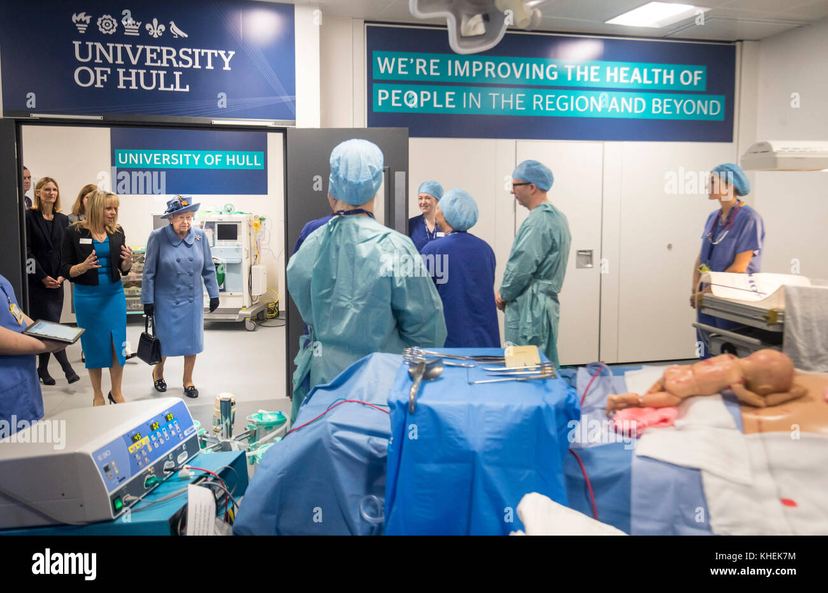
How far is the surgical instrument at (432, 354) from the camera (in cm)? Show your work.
Opposite edges: (403, 353), (503, 355)
Real span ≈ 26.2 cm
Apparent span = √((503 − 403)² + (355 − 353)²) = 100 px
Focal length ≈ 620 px
Depth = focal length × real span ÷ apparent span = 620 × 26.2 ÷ 100 = 162.4 cm
